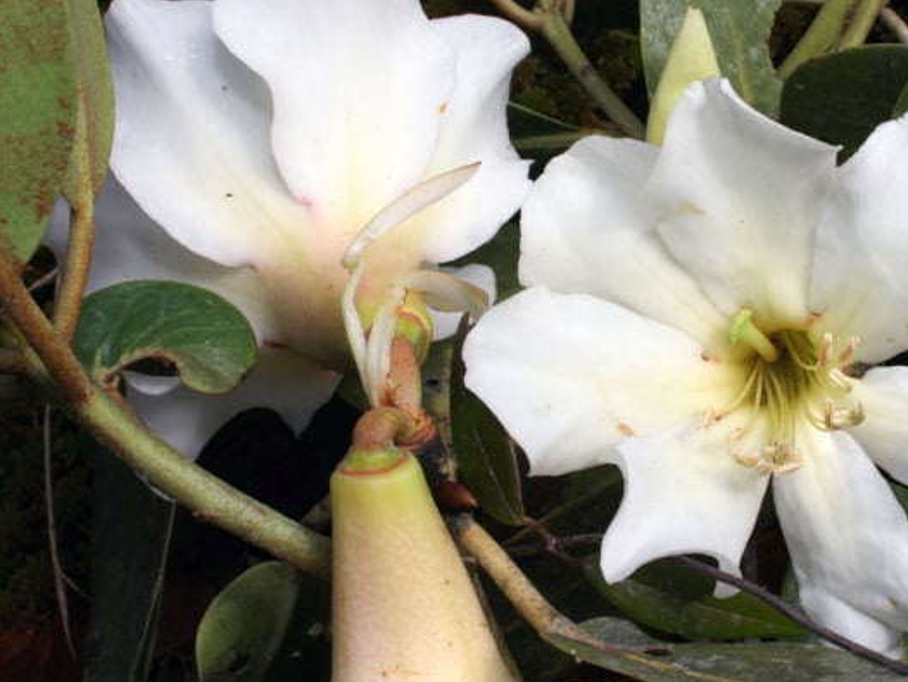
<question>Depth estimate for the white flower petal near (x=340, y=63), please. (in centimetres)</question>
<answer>43.3 cm</answer>
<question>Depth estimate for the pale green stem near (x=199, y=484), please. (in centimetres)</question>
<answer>40.0 cm</answer>
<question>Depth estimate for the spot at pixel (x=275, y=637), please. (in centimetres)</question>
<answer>43.9 cm</answer>
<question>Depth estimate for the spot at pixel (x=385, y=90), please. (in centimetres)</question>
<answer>43.5 cm</answer>
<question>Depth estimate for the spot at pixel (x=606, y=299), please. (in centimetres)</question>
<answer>41.9 cm</answer>
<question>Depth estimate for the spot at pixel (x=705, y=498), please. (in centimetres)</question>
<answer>40.7 cm</answer>
